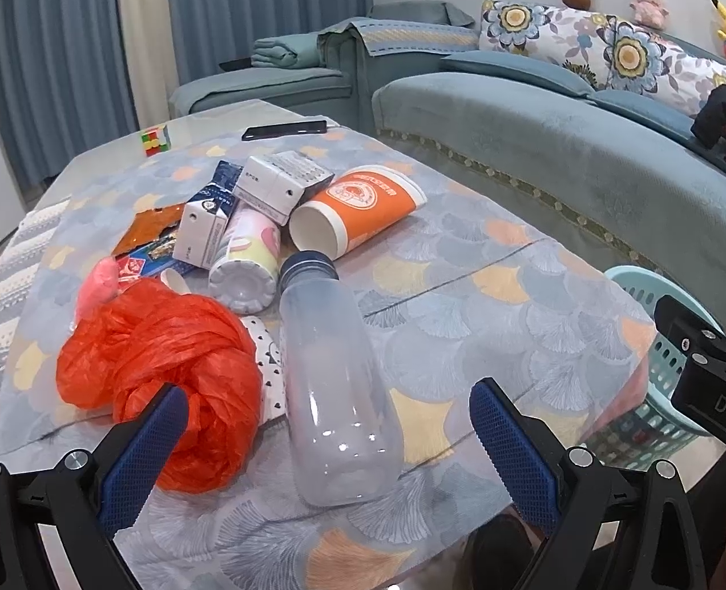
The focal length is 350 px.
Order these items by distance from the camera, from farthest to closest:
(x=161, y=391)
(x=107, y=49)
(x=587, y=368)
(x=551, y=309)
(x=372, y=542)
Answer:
1. (x=107, y=49)
2. (x=551, y=309)
3. (x=587, y=368)
4. (x=372, y=542)
5. (x=161, y=391)

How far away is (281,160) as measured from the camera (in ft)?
1.005

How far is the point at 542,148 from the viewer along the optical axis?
778 millimetres

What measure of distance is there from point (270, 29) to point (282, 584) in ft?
8.576

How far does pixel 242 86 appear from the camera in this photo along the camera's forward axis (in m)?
1.131

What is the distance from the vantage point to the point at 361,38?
3.585ft

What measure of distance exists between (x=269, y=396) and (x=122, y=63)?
2.327 m

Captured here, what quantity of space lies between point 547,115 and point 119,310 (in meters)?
1.005

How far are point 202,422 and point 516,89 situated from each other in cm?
121.4

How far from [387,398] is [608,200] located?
831 mm

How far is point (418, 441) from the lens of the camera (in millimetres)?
176

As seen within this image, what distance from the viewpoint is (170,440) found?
0.090 metres

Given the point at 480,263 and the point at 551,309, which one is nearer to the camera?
the point at 551,309

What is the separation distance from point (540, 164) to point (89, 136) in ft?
7.727

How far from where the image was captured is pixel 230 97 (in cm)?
110.5

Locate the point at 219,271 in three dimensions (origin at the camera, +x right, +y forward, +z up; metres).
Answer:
(-0.096, 0.221, 0.016)

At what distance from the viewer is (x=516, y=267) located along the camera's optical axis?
288mm

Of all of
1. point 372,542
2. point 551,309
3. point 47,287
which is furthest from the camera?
point 47,287

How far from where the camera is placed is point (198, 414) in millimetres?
137

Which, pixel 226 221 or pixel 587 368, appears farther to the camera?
pixel 226 221

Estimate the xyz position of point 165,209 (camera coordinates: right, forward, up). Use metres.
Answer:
(-0.243, 0.376, 0.106)

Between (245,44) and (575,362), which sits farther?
(245,44)

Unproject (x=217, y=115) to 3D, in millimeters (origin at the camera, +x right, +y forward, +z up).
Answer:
(-425, 888, 539)
